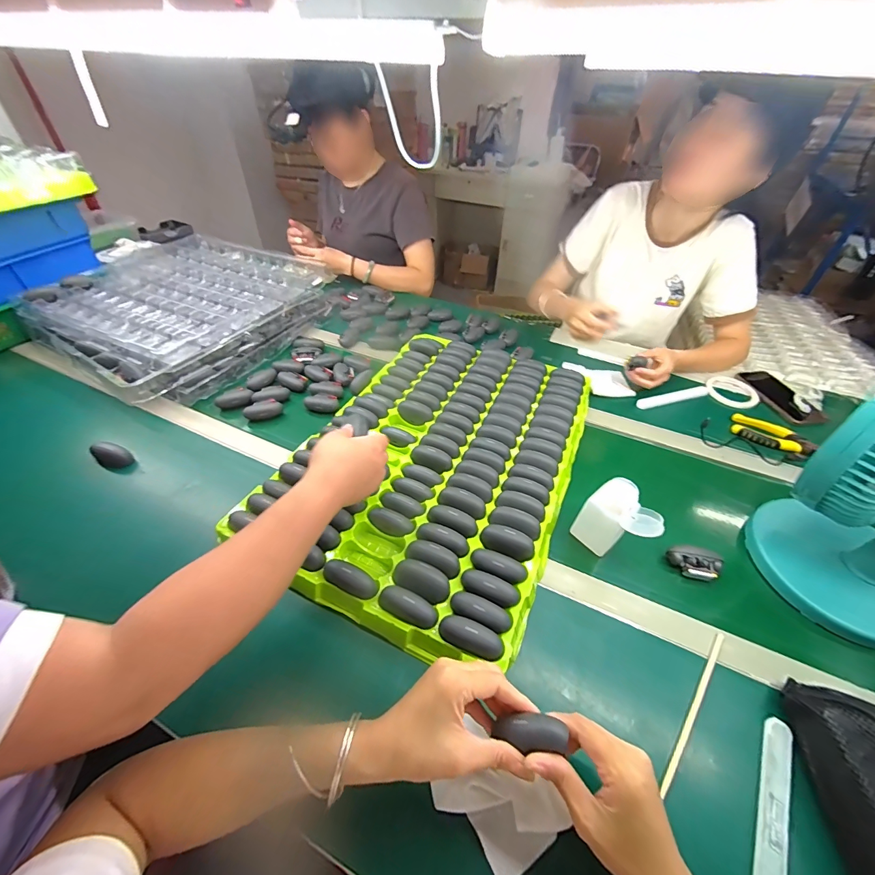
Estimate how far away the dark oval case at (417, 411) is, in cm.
66.9
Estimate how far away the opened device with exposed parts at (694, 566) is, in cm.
49.3
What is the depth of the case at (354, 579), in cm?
44.3
